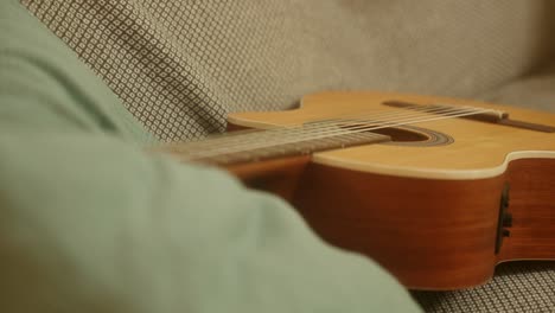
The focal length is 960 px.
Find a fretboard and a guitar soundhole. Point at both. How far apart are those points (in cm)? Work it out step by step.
Fretboard: at (267, 146), depth ≈ 106.7 cm
Guitar soundhole: at (414, 136), depth ≈ 130.3 cm
Difference in the image plane ≈ 19.7 cm
Depth difference = 130.3 - 106.7 = 23.6 cm
Total distance = sqrt(difference in the image plane^2 + depth difference^2) = sqrt(19.7^2 + 23.6^2) = 30.7 cm
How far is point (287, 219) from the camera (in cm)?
87.6
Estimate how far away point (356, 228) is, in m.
1.114
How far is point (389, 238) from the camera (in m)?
1.106
